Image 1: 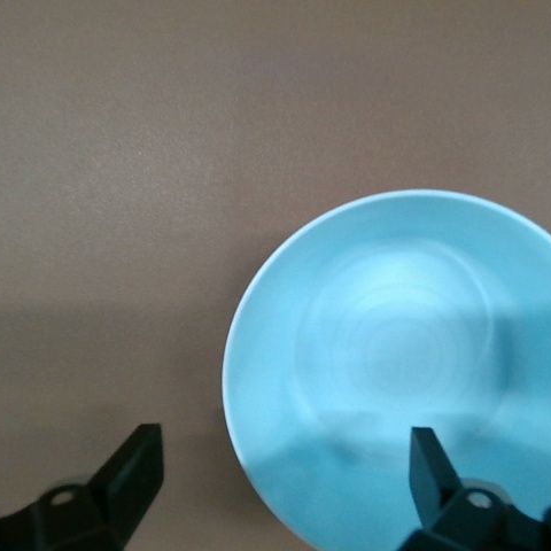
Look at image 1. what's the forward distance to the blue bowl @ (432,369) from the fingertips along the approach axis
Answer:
1.4 cm
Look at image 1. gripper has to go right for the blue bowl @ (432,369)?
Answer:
yes
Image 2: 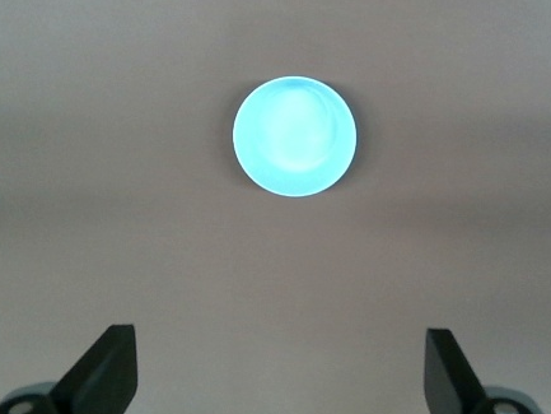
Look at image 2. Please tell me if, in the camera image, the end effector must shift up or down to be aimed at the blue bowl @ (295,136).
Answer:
up
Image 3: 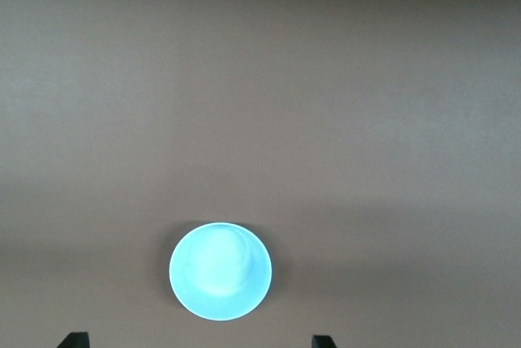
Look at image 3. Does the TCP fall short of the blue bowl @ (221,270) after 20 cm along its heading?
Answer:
yes
